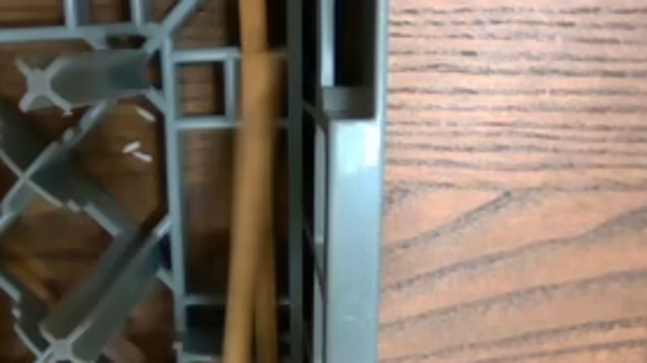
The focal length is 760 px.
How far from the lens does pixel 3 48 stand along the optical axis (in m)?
0.216

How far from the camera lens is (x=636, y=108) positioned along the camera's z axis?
9.42 inches

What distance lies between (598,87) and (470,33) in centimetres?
4.1

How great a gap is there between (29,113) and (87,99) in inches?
1.96

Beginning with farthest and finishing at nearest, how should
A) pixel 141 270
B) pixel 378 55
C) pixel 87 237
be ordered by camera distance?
pixel 87 237, pixel 141 270, pixel 378 55

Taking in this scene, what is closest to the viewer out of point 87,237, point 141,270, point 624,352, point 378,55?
point 378,55

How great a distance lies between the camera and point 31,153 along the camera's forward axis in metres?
0.212

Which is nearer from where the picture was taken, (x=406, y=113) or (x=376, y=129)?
(x=376, y=129)

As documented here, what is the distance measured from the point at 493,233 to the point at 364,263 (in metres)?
0.114

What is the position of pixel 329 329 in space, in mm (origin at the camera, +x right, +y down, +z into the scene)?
(1, 27, 140)

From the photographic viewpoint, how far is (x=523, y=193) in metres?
0.242

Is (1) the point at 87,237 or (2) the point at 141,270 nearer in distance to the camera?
(2) the point at 141,270

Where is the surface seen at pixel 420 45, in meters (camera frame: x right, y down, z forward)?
(0.027, -0.039, 0.234)

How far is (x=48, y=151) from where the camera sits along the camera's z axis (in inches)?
8.02

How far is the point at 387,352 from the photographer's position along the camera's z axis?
248 mm

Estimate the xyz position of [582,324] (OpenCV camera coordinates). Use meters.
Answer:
(0.080, 0.045, 0.249)

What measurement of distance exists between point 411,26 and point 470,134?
36mm

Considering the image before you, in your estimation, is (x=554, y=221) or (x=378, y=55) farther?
(x=554, y=221)

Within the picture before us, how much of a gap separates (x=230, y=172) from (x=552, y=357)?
0.389ft

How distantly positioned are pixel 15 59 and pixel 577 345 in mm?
194

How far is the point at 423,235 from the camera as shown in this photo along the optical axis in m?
0.243

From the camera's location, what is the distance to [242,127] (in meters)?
0.213

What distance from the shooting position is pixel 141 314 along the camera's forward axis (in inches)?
9.22
